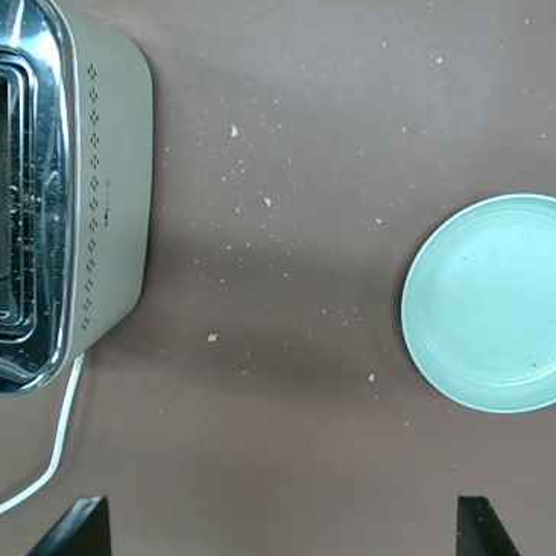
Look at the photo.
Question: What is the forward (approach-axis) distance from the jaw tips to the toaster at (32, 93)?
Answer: 16.7 cm or so.

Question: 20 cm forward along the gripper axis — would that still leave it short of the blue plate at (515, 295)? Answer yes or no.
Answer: Yes

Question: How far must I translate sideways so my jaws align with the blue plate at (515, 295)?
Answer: Roughly 18.3 cm right.

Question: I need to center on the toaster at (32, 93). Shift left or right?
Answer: The answer is left.

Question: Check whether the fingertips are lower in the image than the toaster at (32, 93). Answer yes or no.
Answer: Yes.

